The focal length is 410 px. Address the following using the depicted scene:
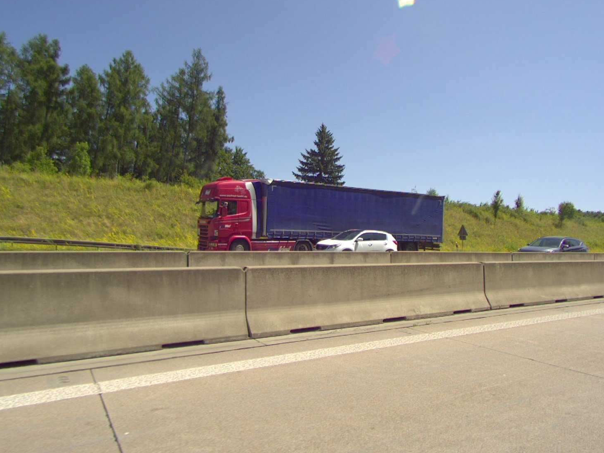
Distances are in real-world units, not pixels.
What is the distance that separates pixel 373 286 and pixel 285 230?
13.8m

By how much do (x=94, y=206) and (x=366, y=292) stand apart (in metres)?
26.3

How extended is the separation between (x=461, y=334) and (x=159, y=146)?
57557 millimetres

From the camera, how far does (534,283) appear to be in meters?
10.7

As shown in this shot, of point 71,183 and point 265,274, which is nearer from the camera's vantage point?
point 265,274

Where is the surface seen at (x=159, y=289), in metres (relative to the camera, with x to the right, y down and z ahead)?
(-1.92, 0.82, 5.35)

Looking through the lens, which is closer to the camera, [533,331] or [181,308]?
[181,308]

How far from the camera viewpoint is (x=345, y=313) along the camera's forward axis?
7029 millimetres

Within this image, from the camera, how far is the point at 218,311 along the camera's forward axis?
5837 mm

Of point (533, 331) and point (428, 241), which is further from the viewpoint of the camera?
point (428, 241)

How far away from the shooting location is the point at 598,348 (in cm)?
596

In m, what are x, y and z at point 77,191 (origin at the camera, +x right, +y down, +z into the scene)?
(-16.70, -2.53, 29.26)

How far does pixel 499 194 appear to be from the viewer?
5714 centimetres

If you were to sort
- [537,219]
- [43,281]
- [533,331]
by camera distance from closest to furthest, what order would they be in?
[43,281], [533,331], [537,219]

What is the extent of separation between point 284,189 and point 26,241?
574 inches

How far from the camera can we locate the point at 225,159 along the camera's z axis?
7802 cm

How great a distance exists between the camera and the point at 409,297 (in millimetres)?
8133

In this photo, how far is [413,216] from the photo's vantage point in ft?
86.9

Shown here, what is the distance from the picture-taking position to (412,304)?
26.5 feet

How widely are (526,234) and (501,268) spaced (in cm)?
5398

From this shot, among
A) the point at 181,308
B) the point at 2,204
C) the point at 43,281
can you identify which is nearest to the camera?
the point at 43,281

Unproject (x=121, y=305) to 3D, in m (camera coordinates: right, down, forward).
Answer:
(-2.33, 0.98, 5.11)

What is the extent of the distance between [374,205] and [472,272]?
50.4 ft
